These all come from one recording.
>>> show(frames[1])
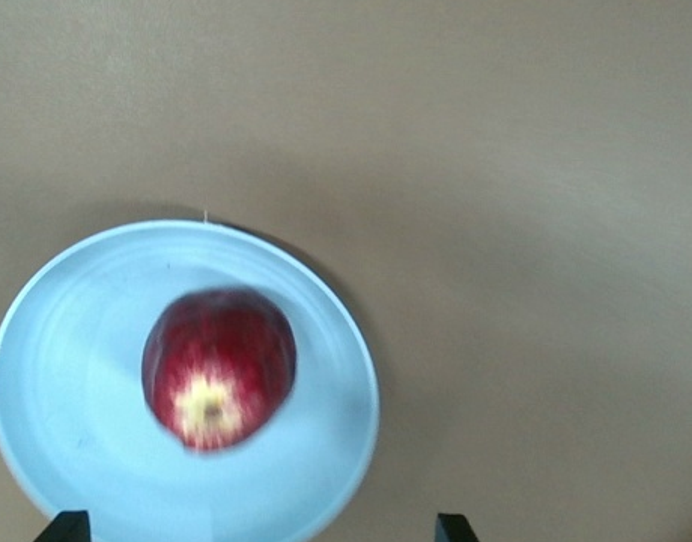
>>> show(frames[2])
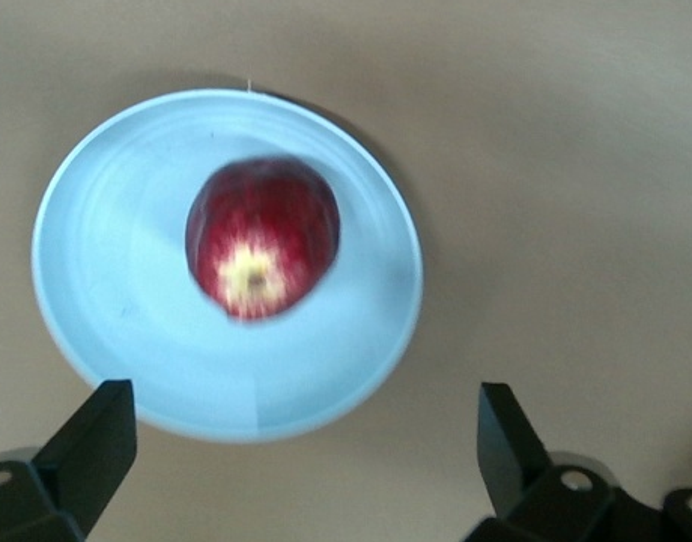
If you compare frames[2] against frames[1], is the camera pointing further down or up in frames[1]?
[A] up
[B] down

A

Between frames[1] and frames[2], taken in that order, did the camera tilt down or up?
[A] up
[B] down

B

